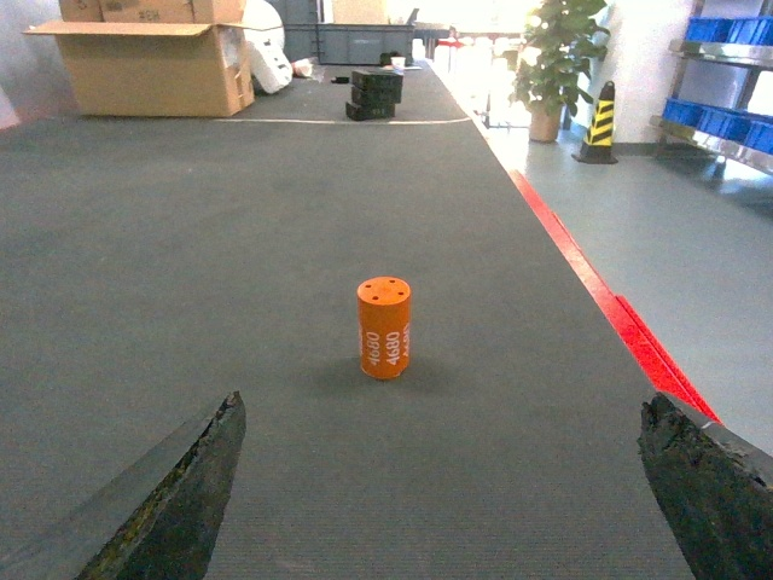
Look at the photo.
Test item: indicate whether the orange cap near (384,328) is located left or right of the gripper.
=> left
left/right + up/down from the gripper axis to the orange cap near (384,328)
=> left: 2.1 cm, then down: 14.9 cm
